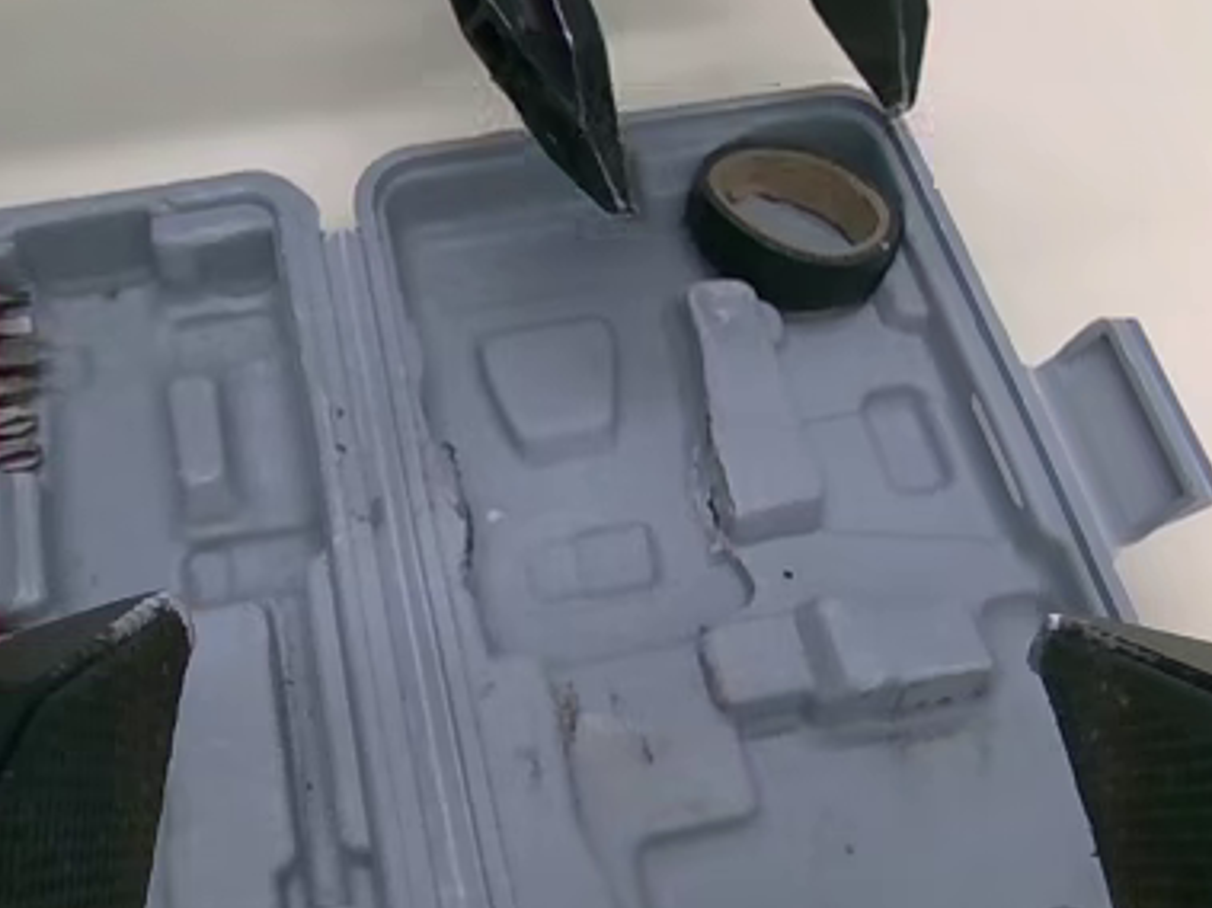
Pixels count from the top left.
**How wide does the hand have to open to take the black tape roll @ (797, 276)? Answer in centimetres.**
About 4.3 centimetres across.

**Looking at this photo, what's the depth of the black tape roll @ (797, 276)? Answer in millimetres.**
It's roughly 253 millimetres from the lens.

